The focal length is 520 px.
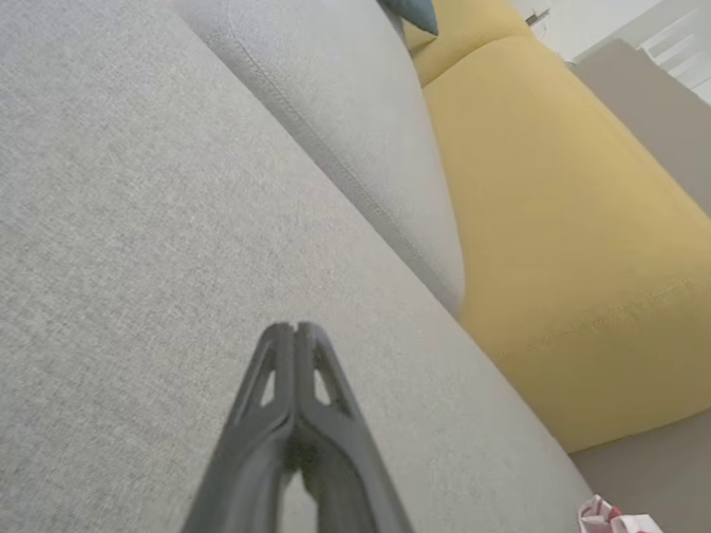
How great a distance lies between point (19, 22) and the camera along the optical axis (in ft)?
0.705

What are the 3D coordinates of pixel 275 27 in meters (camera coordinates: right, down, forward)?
(-0.095, -0.282, 0.616)

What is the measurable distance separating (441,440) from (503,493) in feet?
0.290

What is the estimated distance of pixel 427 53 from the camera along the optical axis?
5.822 feet

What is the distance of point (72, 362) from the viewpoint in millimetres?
158

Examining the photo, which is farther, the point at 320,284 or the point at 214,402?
the point at 320,284

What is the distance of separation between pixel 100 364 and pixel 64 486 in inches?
1.62

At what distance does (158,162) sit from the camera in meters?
0.244

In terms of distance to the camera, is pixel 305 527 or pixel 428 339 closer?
pixel 305 527

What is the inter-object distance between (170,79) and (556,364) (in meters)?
0.667

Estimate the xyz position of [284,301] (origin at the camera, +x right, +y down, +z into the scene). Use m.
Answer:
(-0.038, 0.019, 0.273)

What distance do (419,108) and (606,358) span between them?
653mm

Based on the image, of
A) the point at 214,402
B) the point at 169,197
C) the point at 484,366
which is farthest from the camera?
the point at 484,366

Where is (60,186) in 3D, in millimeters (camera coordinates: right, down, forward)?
(-112, -31, 187)

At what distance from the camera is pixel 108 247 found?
19.1 cm

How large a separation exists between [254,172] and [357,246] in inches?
4.57

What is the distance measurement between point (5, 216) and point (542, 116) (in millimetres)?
1133

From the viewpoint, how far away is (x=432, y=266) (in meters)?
0.744

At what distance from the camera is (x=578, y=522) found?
53.3 centimetres

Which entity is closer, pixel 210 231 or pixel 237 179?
pixel 210 231

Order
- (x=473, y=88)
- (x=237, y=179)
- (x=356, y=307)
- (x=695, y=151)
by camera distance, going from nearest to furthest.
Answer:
(x=237, y=179) → (x=356, y=307) → (x=695, y=151) → (x=473, y=88)

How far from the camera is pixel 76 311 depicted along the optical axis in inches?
6.59

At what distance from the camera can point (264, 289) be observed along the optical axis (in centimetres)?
26.4
